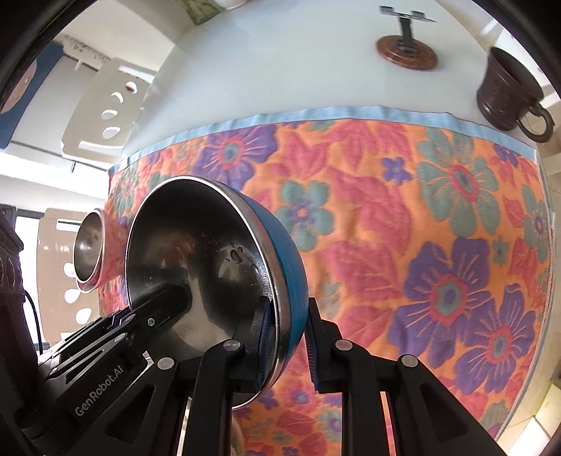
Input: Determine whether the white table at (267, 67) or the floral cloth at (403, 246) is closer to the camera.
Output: The floral cloth
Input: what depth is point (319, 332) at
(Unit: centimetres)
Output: 8.6 centimetres
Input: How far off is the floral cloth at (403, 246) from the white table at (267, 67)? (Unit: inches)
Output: 12.2 inches
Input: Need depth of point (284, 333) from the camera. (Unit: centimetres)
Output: 8.2 centimetres
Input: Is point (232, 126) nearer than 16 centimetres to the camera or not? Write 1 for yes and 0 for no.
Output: 0
